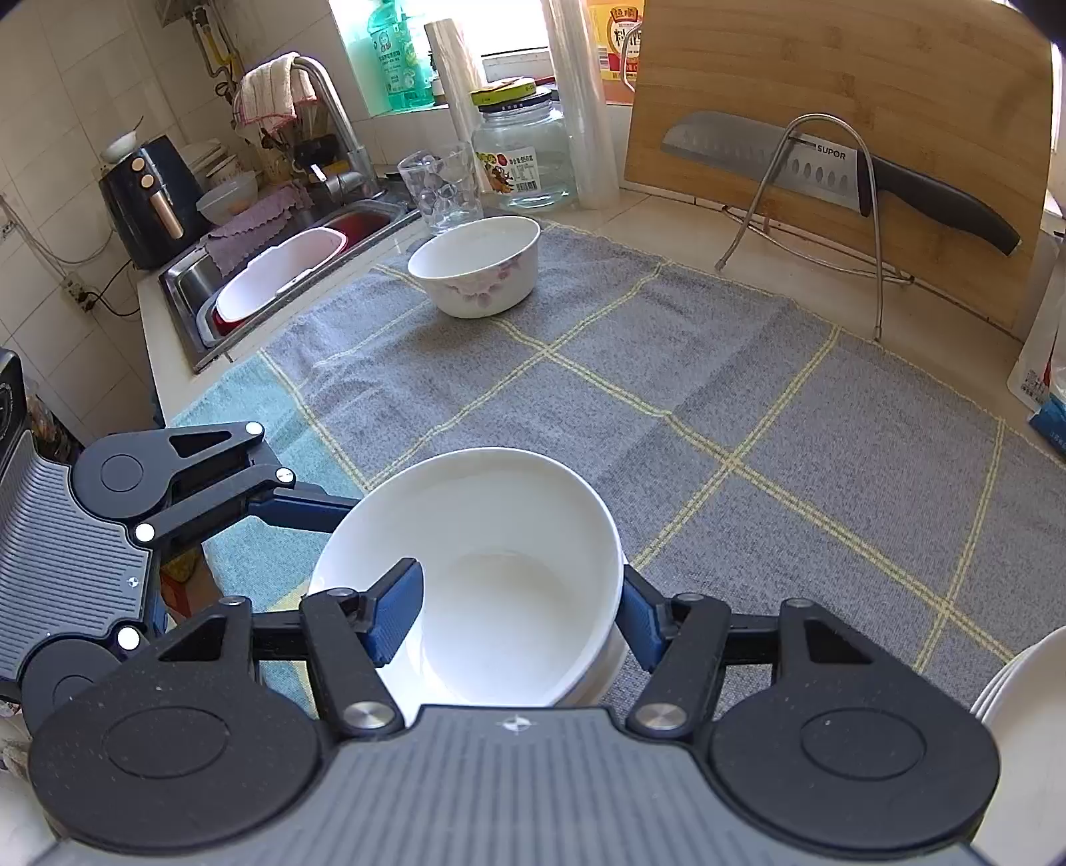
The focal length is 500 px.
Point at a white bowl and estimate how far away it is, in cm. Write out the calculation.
Pixel: (483, 284)
Edge pixels: (420, 284), (537, 253)
Apparent size = sqrt((537 - 420)**2 + (284 - 253)**2) = 121 px
Real size ~ 9.0 cm
Distance from the camera = focal length * real size / apparent size = 500 * 9.0 / 121 = 37.2 cm
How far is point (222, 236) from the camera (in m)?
0.890
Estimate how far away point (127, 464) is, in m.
0.142
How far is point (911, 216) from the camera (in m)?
0.229
